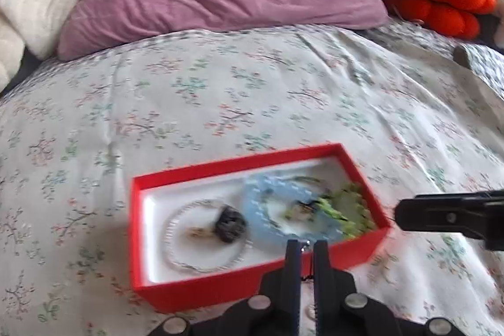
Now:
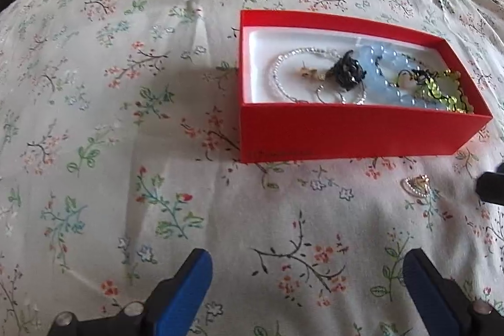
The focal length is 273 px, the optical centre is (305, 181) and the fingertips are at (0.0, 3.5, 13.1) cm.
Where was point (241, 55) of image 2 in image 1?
[137, 226]
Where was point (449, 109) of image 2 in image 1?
[342, 238]
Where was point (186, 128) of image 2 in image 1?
[116, 287]
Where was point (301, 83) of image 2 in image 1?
[192, 243]
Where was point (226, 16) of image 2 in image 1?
[140, 160]
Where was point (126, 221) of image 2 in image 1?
out of view
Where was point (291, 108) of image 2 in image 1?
[175, 286]
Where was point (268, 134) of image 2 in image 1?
[168, 299]
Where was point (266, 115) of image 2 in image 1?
[156, 292]
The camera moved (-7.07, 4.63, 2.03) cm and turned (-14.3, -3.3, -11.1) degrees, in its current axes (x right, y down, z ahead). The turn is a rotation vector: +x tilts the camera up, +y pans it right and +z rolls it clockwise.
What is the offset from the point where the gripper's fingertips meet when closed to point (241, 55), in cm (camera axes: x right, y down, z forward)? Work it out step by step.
In image 1: (137, 226)
Lens distortion: too large to triangulate
Depth ≈ 13.7 cm
Right of the camera ≈ -3.6 cm
Down from the camera ≈ -7.0 cm
Offset = (right, down, depth) − fingertips = (-3.6, -7.0, 13.7) − (0.0, 3.5, 13.1) = (-3.6, -10.5, 0.6) cm
Would the fingertips close on that exact spot? no
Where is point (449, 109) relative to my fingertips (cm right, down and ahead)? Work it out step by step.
In image 1: (342, 238)
Lens distortion: too large to triangulate
Depth ≈ 16.7 cm
Right of the camera ≈ 10.1 cm
Down from the camera ≈ -5.0 cm
Offset = (right, down, depth) − fingertips = (10.1, -5.0, 16.7) − (0.0, 3.5, 13.1) = (10.1, -8.5, 3.6) cm
Would the fingertips close on that exact spot? no
